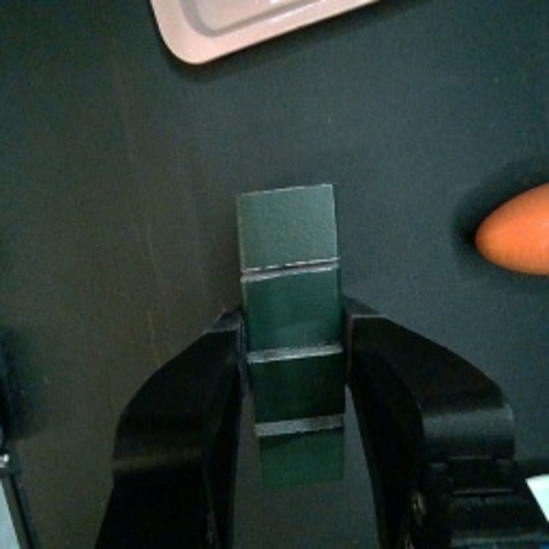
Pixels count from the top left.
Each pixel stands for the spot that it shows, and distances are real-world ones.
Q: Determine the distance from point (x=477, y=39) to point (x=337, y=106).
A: 7.8 centimeters
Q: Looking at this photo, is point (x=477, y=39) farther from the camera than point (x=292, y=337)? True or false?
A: true
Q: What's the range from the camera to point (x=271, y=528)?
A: 19.4 centimeters
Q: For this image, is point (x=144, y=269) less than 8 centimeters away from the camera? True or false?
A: false
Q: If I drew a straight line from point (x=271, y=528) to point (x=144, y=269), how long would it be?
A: 13.3 centimeters
